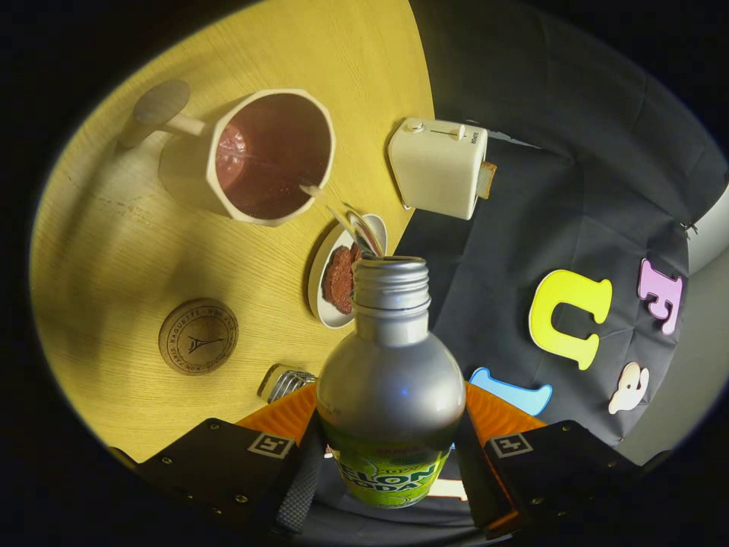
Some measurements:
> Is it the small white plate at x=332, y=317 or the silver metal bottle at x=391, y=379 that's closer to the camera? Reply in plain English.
In the comparison between the small white plate at x=332, y=317 and the silver metal bottle at x=391, y=379, the closer to the camera is the silver metal bottle.
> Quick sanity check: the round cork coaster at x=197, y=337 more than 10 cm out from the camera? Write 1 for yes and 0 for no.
1
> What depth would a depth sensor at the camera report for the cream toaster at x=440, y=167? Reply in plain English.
The distance between the lens and the cream toaster at x=440, y=167 is 36.5 cm.
